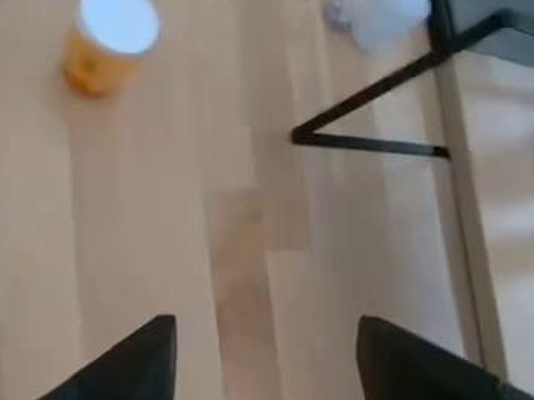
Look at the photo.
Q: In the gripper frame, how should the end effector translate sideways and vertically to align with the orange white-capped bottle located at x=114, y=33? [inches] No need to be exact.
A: Left 3 in / up 3 in
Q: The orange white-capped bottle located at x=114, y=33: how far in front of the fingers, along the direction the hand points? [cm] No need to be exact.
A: Approximately 20 cm
